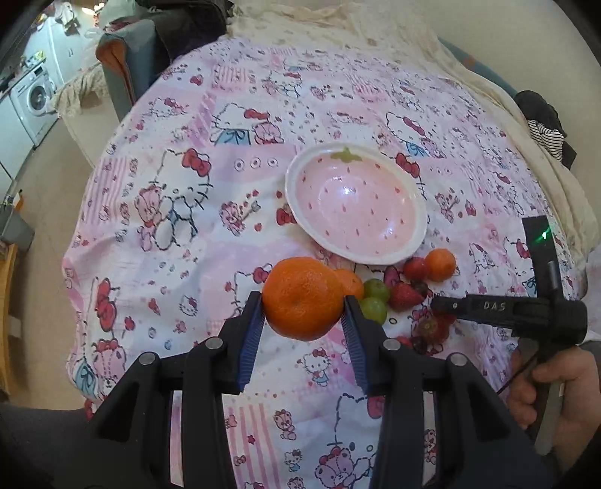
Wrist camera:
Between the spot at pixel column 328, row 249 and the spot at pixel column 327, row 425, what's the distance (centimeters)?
~17.3 cm
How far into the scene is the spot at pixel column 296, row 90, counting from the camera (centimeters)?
~41.8 cm
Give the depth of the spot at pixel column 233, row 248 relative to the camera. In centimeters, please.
~23.1 cm
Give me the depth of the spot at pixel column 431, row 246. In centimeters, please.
~28.8 cm
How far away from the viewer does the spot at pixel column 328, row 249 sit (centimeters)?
~24.0 cm
